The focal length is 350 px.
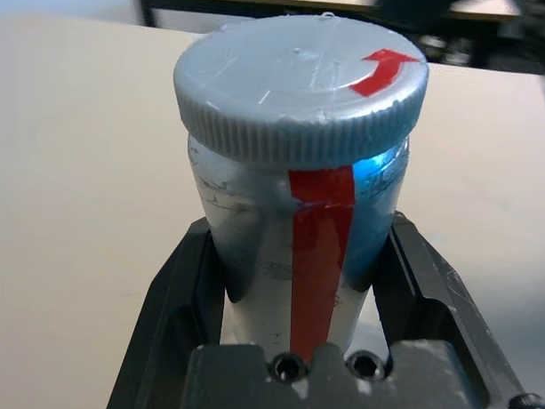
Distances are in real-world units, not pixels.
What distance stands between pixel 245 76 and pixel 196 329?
0.193 ft

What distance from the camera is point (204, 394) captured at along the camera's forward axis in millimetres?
57

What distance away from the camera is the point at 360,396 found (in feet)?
0.179

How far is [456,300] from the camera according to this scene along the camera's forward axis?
0.077 meters

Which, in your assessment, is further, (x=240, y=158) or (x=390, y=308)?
(x=390, y=308)

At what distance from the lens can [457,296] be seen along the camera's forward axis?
0.255 feet

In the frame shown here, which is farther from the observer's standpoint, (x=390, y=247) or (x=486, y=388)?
(x=390, y=247)

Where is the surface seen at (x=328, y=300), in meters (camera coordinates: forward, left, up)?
(0.092, -0.015, -0.025)

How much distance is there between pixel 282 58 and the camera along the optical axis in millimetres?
73

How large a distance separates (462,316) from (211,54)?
0.250 ft

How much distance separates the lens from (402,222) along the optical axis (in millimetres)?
101

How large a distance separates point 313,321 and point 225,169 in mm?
54

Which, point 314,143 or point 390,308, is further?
point 390,308

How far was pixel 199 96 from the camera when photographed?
63mm

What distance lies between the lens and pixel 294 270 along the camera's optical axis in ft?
0.268

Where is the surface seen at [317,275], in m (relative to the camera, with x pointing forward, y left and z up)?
(0.083, -0.011, -0.017)

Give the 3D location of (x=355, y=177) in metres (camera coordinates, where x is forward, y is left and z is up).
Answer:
(0.067, -0.016, 0.005)

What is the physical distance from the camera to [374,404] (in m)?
0.053

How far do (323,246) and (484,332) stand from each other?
0.036 meters

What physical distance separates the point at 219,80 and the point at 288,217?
3.0 centimetres
